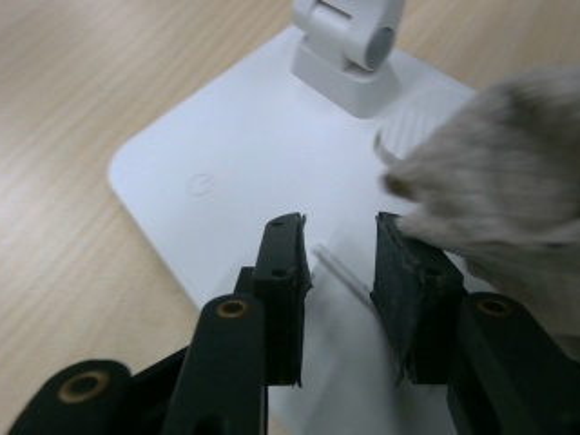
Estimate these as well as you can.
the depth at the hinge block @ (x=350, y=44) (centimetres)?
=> 12.7
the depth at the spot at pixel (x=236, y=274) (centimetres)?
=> 12.3
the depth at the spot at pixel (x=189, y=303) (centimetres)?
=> 13.5
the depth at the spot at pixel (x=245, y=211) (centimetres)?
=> 13.4
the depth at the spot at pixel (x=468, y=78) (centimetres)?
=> 16.5
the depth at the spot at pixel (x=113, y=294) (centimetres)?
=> 14.2
